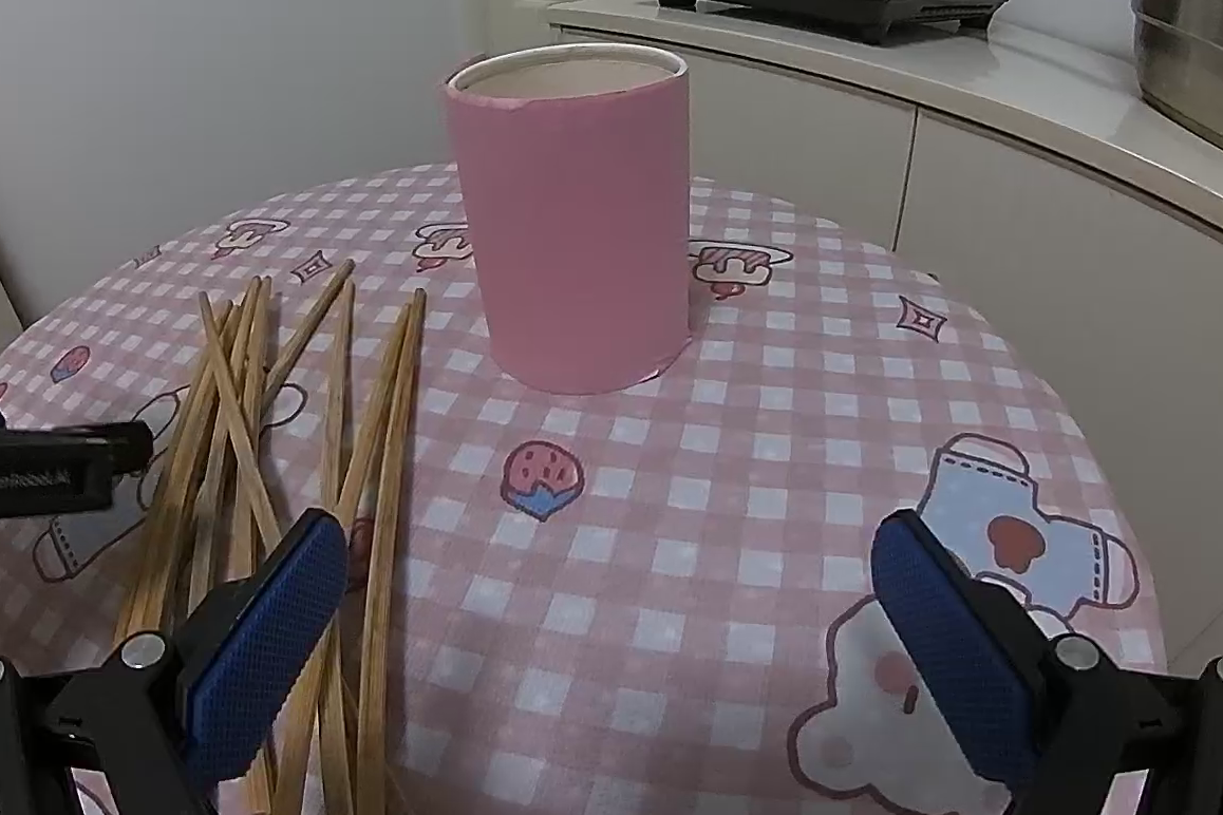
Q1. If the robot picked up the pink cup @ column 574, row 227, would it need to carry it left or right to reach the chopsticks @ column 357, row 491?
A1. Left

Q2. Can you confirm whether the pink cup @ column 574, row 227 is narrower than 1.8 inches?
A2. No

Q3. Relative to the photo, should the chopsticks @ column 357, row 491 be pushed down or up so it arrives at the pink cup @ column 574, row 227?
A3. Up

